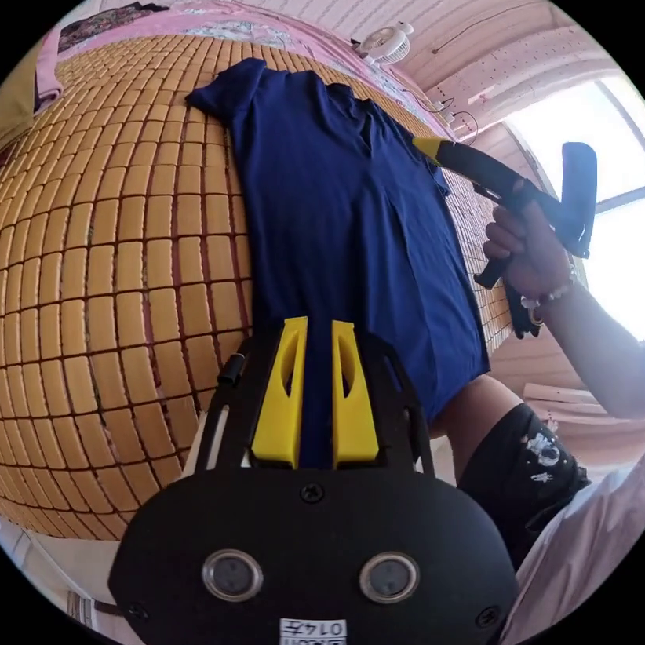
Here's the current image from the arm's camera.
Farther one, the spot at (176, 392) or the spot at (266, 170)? The spot at (266, 170)
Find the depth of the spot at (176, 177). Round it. About 13cm
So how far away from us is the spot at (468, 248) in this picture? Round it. About 42cm
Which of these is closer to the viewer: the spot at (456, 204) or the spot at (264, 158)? The spot at (264, 158)
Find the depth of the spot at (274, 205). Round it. About 18cm
